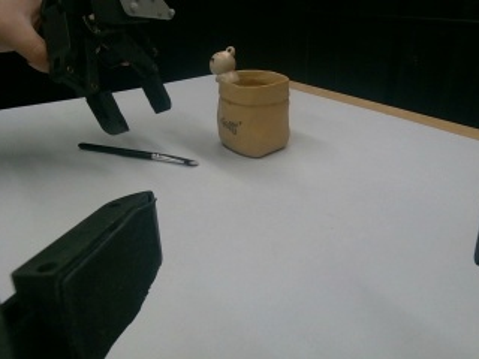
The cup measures 7.6 centimetres across.
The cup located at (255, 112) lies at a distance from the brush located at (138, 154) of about 13.5 centimetres.
